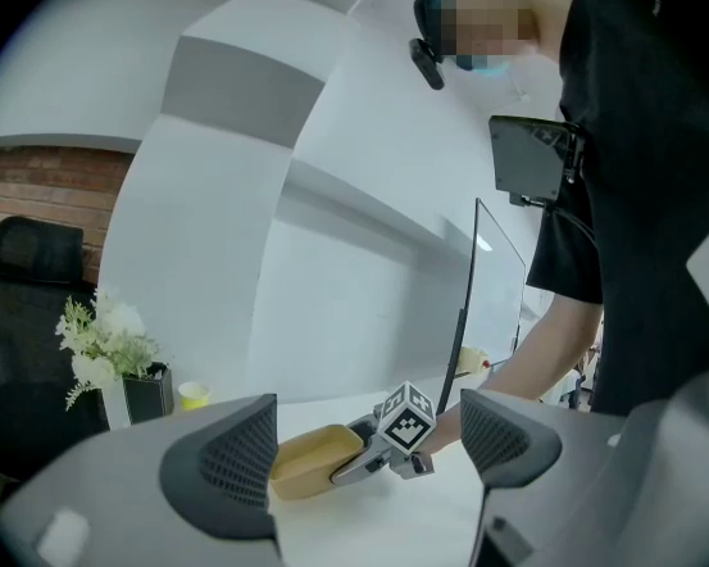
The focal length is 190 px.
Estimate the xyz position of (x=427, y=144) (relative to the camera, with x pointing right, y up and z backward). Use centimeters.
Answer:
(35.9, 71.6, -83.8)

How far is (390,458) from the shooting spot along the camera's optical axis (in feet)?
0.740

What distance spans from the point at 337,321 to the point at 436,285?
0.683 metres

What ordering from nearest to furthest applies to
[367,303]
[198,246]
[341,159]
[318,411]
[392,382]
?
[198,246] < [318,411] < [341,159] < [367,303] < [392,382]

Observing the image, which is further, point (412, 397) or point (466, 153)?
point (466, 153)

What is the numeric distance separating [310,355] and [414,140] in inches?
42.24

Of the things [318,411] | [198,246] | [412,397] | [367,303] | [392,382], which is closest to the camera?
[412,397]

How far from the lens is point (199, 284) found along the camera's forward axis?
387 mm

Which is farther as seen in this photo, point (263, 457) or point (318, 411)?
point (318, 411)

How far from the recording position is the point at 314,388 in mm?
745

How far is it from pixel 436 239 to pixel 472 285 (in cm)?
28.5

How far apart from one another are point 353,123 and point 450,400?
1.242 meters

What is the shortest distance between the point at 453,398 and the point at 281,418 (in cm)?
77.7

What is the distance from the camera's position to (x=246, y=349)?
44.4cm

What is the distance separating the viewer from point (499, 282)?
1.005m

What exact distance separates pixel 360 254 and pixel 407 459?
729 mm

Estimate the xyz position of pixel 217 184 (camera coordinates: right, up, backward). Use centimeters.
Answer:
(-33.2, 24.4, -39.4)

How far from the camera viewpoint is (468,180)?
3.499 feet

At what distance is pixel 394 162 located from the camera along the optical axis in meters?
0.717

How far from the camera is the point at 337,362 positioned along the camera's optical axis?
2.613ft

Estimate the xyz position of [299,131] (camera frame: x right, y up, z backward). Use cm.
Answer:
(-15.3, 41.4, -45.0)

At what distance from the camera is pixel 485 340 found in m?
0.932

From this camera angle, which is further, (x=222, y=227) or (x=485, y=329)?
(x=485, y=329)
